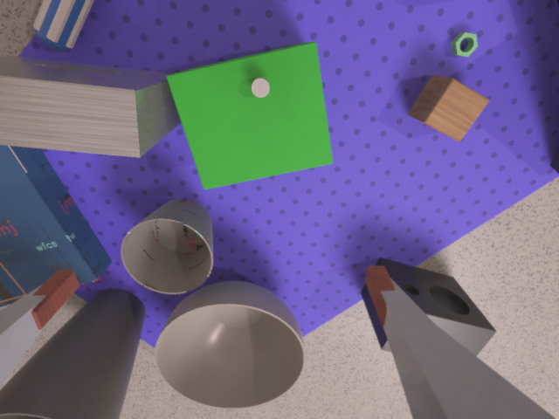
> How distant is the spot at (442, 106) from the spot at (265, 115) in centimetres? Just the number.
11.3
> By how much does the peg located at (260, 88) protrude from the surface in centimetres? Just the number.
0.9
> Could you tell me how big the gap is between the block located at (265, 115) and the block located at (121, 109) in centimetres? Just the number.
0.6
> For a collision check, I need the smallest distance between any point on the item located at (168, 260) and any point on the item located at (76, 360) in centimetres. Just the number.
5.1
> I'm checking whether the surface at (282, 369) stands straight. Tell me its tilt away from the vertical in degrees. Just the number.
13
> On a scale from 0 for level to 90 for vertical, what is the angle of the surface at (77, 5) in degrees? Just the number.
53
